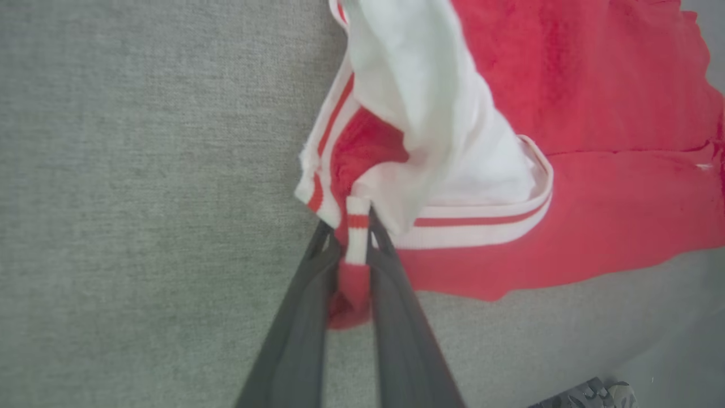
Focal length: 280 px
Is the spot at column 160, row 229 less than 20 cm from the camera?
Yes
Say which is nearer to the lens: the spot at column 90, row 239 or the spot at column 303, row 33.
The spot at column 90, row 239
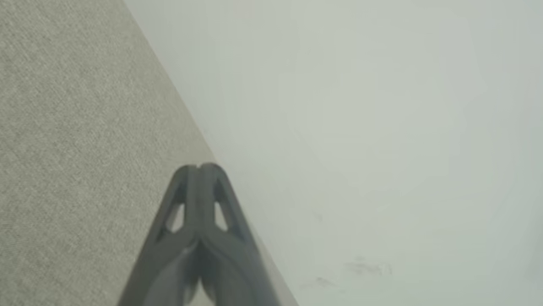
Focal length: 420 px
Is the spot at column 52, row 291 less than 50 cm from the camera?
Yes
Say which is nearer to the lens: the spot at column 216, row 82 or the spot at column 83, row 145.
The spot at column 83, row 145
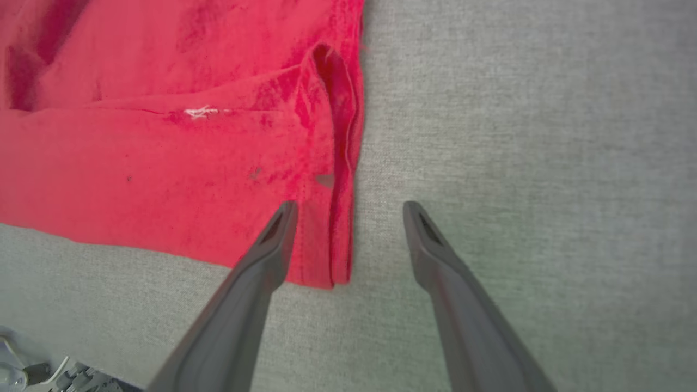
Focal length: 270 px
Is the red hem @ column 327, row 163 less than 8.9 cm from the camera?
No
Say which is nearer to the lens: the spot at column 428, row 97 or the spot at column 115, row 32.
The spot at column 428, row 97
